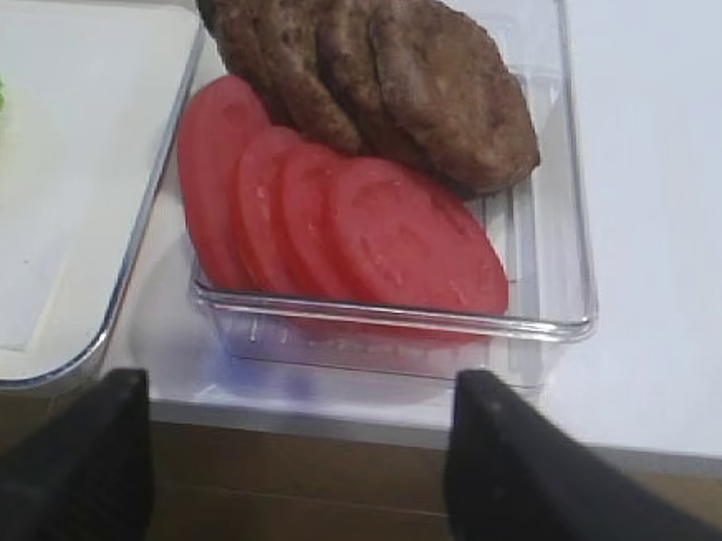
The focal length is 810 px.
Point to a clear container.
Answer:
[548, 139]

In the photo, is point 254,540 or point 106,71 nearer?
point 106,71

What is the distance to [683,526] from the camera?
0.078 metres

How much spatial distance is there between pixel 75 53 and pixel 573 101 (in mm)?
242

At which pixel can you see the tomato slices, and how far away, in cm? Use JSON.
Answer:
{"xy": [338, 214], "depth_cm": 28.1}

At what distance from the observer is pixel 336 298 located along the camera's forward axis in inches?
10.51

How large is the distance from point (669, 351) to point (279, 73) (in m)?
0.180

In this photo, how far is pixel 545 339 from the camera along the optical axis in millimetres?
259

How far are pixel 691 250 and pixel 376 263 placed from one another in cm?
14.4

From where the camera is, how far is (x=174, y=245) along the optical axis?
1.091ft

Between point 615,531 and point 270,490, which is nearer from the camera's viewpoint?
point 615,531

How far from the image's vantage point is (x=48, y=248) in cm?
32.6

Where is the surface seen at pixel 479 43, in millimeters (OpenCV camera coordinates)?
(52, -99, 359)

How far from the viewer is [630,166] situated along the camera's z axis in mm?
370

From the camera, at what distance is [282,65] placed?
304 mm

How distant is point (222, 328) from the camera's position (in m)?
0.288

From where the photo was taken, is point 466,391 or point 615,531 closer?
point 615,531

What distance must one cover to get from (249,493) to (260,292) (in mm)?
955

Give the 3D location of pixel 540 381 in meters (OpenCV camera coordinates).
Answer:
(0.065, 0.040, 0.302)
